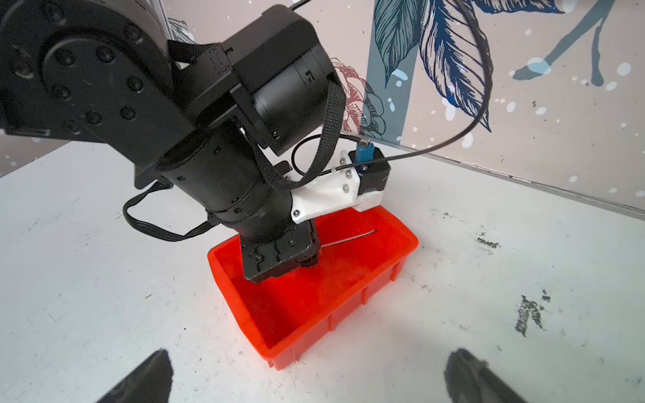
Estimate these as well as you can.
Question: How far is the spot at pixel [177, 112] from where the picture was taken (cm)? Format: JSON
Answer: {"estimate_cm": 13.5}

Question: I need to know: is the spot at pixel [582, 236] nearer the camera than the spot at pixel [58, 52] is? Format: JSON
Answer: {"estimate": false}

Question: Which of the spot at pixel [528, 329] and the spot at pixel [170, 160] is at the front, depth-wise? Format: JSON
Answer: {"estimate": "spot at pixel [170, 160]"}

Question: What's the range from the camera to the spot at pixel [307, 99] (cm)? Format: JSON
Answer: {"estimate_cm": 17.0}

